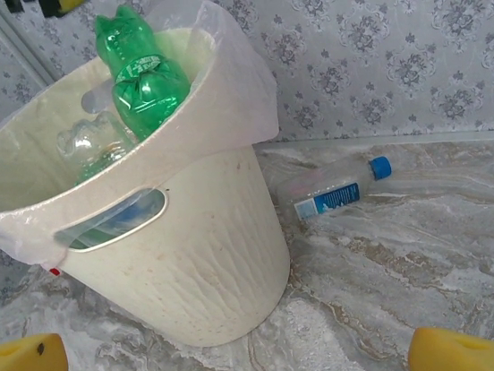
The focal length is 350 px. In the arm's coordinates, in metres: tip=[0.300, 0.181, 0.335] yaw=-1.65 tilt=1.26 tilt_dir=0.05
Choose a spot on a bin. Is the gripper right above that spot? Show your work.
Bin: pixel (200, 271)
Spot straight below the gripper: below the picture
Gap right in the picture ≈ -0.096 m
Gap up in the picture ≈ 0.155 m
Picture right, in the arm's axes = (cos(yaw), sin(yaw)) = (cos(-1.65), sin(-1.65)) = (-0.079, -0.997)
Picture up, in the arm's axes = (-sin(yaw), cos(yaw)) = (0.997, -0.079)
Move = gap right * picture right + gap up * picture up = -0.096 * (-0.079, -0.997) + 0.155 * (0.997, -0.079) = (0.162, 0.083) m
Goal = tip + move = (0.300, 0.181) + (0.162, 0.083) = (0.462, 0.264) m
Length of the move = sqrt(0.162^2 + 0.083^2) = 0.182 m
Lined up (within 0.02 m)? 0.182 >= 0.02, so no
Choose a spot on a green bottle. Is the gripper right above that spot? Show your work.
Green bottle: pixel (152, 85)
Spot straight below the gripper: below the picture
Gap right in the picture ≈ -0.083 m
Gap up in the picture ≈ 0.265 m
Picture right, in the arm's axes = (cos(yaw), sin(yaw)) = (cos(-1.65), sin(-1.65)) = (-0.079, -0.997)
Picture up, in the arm's axes = (-sin(yaw), cos(yaw)) = (0.997, -0.079)
Move = gap right * picture right + gap up * picture up = -0.083 * (-0.079, -0.997) + 0.265 * (0.997, -0.079) = (0.271, 0.062) m
Goal = tip + move = (0.300, 0.181) + (0.271, 0.062) = (0.571, 0.243) m
Length of the move = sqrt(0.271^2 + 0.062^2) = 0.278 m
Lined up (within 0.02 m)? 0.278 >= 0.02, so no
